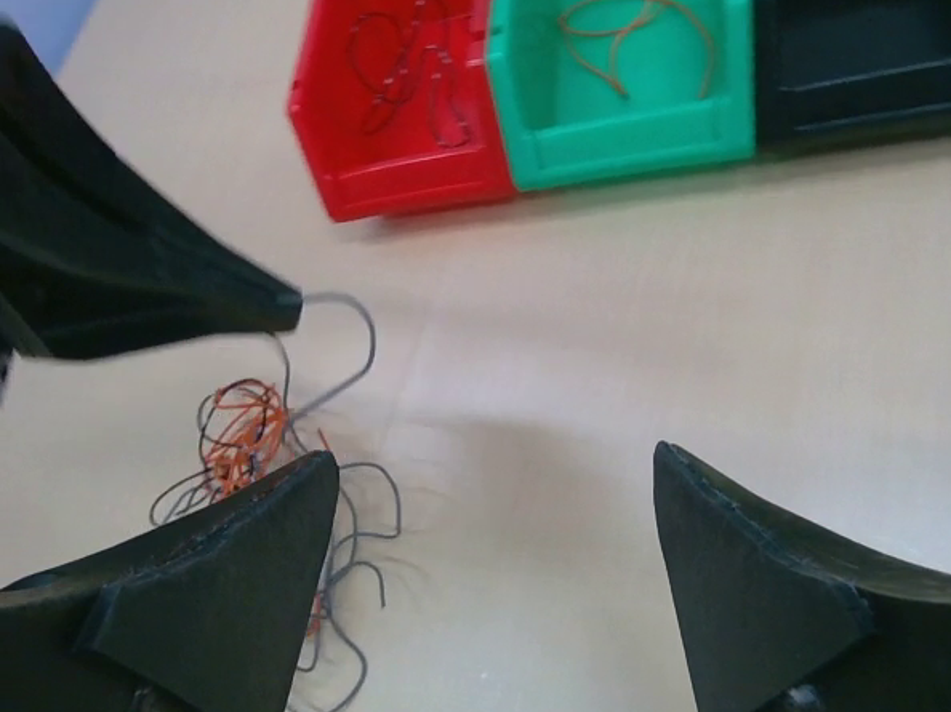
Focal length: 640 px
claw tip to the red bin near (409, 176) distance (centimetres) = 24.9
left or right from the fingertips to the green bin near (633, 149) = right
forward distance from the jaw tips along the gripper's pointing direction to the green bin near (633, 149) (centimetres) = 20.6
